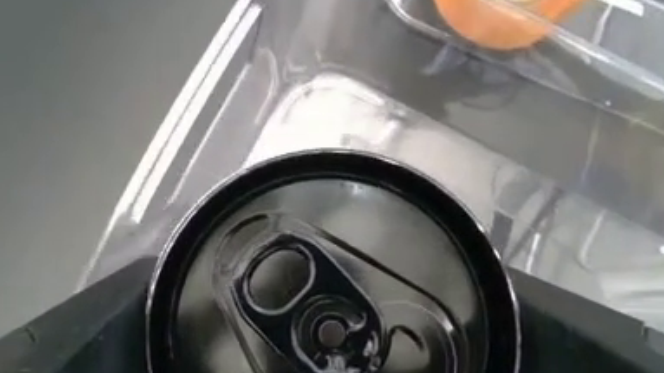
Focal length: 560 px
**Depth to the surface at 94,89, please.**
~242 mm

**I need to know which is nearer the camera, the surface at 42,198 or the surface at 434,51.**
the surface at 42,198

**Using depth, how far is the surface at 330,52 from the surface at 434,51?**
~50 mm

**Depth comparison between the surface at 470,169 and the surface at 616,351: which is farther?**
the surface at 470,169

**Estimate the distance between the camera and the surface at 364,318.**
~83 mm

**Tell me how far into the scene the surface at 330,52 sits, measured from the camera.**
~262 mm

